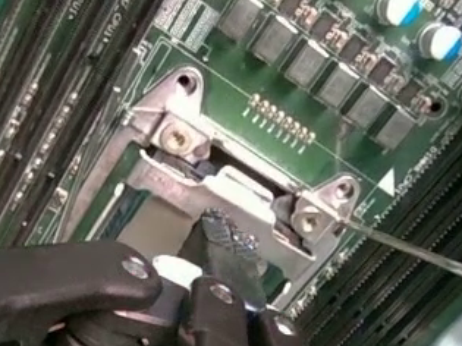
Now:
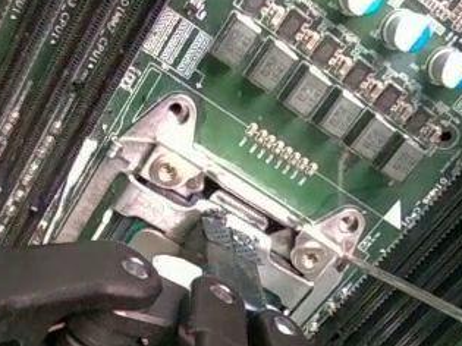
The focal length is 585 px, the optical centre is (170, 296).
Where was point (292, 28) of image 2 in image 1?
[292, 4]
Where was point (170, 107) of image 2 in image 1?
[179, 79]
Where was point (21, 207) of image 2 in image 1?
[39, 174]
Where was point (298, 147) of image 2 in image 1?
[297, 117]
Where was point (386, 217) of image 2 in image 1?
[380, 184]
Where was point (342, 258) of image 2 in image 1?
[339, 223]
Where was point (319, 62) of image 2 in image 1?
[317, 36]
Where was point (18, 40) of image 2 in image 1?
[39, 15]
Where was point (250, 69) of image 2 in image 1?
[253, 43]
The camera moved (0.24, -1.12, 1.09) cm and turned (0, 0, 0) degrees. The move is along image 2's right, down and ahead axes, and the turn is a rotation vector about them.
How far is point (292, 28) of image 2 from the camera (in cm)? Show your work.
Match in image 1: (292, 4)
Lens distortion: small
Without the rotation = (292, 4) rotated by (0, 0, 0) degrees = (292, 4)
Disparity in y = 4 − 28 = -24 px
Pixels from centre = 4 − 296 = -292 px
Depth = (focal length × move down − pixels from centre × move ahead) ÷ disparity = (585 × (-1.12) − (-292) × 1.09) ÷ (-24) = (-655.2 − (-318.28)) ÷ (-24) = -336.92 ÷ (-24) = 14.0 cm
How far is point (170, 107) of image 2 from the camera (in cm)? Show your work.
Match in image 1: (179, 79)
Lens distortion: small
Without the rotation = (179, 79) rotated by (0, 0, 0) degrees = (179, 79)
Disparity in y = 79 − 107 = -28 px
Pixels from centre = 79 − 296 = -217 px
Depth = (focal length × move down − pixels from centre × move ahead) ÷ disparity = (585 × (-1.12) − (-217) × 1.09) ÷ (-28) = (-655.2 − (-236.53)) ÷ (-28) = -418.67 ÷ (-28) = 15.0 cm
